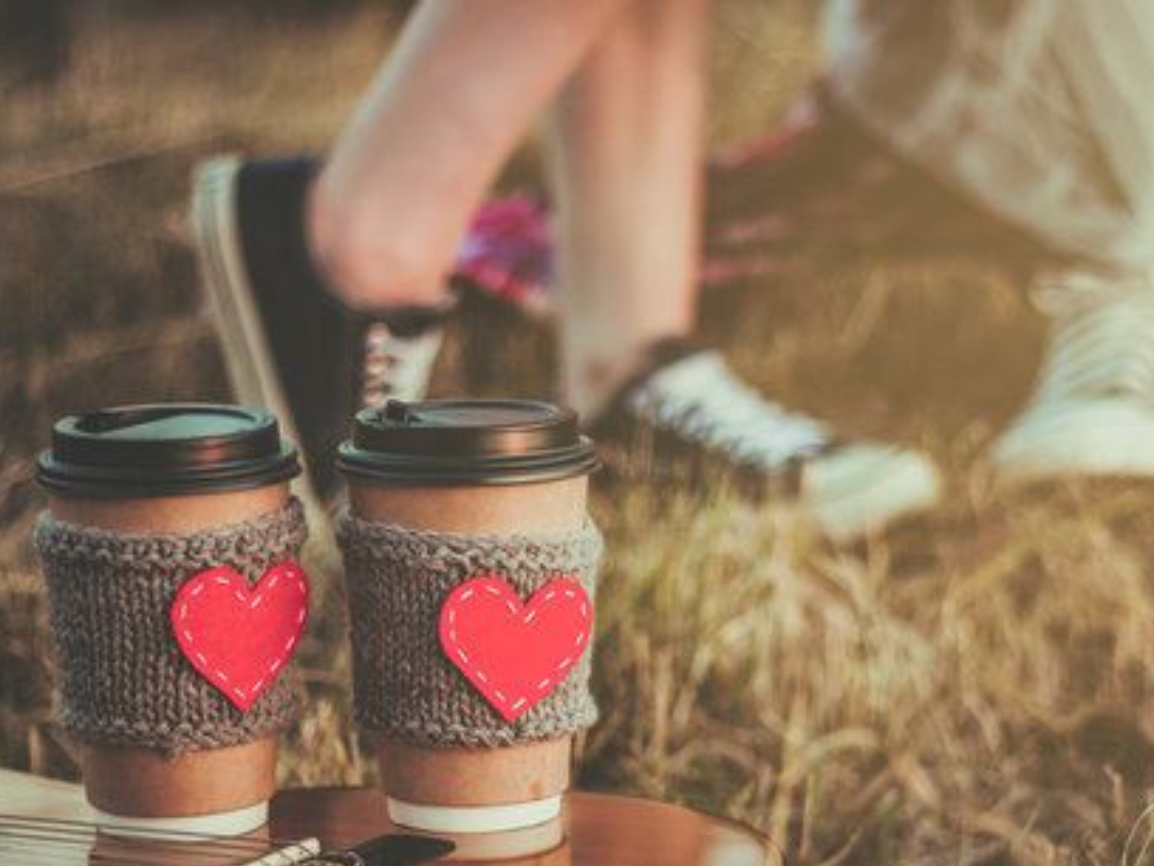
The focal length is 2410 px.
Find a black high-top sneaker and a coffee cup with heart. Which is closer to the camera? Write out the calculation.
Black high-top sneaker: pixel (298, 315), depth ≈ 131.2 cm
Coffee cup with heart: pixel (470, 604), depth ≈ 85.7 cm
Compare the depths: 85.7 < 131.2
Closer to the camera: coffee cup with heart
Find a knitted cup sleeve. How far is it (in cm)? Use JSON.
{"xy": [140, 632], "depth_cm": 85.6}
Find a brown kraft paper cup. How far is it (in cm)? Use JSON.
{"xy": [473, 765], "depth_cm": 88.1}
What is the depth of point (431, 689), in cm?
87.0
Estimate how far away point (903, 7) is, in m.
1.69
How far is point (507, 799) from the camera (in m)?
0.89
